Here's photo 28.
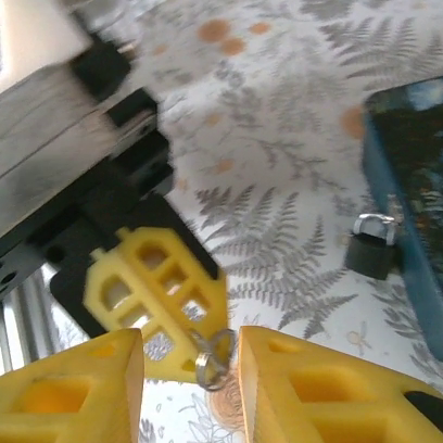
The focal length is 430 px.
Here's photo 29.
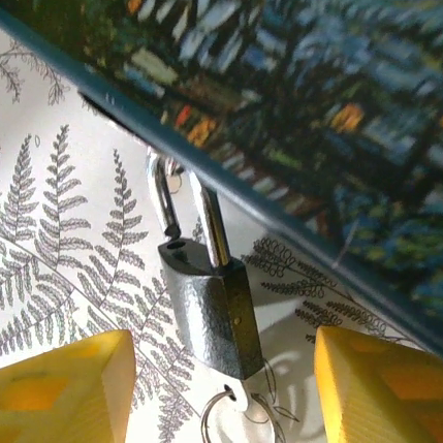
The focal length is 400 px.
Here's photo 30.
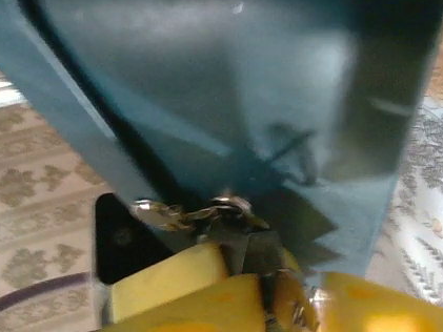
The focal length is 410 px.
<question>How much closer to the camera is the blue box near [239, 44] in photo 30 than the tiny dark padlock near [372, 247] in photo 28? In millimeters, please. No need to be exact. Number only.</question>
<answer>231</answer>
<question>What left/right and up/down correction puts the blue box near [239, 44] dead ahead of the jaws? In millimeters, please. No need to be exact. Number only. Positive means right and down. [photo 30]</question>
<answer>-8, -59</answer>
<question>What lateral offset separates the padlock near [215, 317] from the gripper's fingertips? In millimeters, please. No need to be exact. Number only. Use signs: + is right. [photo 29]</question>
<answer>-2</answer>
